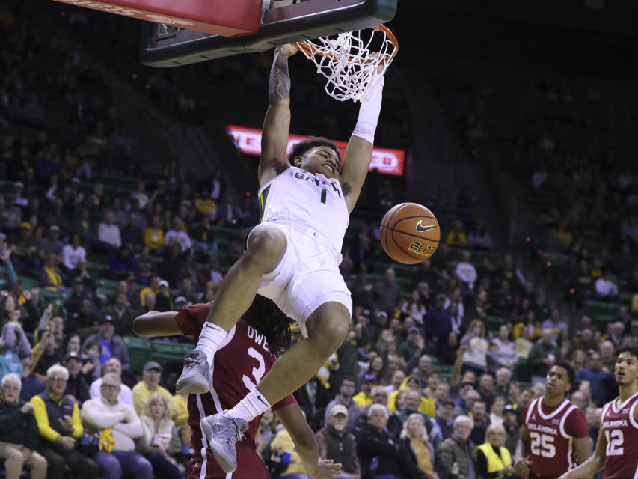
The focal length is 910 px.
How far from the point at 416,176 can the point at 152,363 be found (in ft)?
41.4

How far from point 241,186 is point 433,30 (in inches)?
258

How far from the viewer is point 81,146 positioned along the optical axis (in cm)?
1659

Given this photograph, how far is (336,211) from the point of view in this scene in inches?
195

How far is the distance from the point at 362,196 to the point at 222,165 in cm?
318

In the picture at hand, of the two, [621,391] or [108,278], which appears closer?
[621,391]

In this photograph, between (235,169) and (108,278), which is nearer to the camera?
(108,278)

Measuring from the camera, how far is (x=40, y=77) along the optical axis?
697 inches

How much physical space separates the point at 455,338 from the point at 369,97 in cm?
949

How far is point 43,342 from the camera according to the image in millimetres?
10330

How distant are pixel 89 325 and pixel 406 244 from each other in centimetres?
711

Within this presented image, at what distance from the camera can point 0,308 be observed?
10842 mm

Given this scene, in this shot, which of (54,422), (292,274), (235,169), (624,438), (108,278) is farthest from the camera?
(235,169)

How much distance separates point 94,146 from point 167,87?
12.3ft

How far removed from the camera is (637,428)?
6.81 metres

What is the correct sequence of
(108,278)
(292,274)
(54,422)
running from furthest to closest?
(108,278) > (54,422) > (292,274)

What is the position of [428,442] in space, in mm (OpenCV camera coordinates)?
(1345, 2484, 11079)

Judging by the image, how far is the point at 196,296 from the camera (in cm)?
1336

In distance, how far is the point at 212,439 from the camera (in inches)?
157

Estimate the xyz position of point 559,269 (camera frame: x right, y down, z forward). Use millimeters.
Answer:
(5167, 652, 19443)

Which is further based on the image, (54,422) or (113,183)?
(113,183)

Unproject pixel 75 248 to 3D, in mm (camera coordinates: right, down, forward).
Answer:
(-3636, 140, 13645)

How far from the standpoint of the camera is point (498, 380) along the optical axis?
1338cm
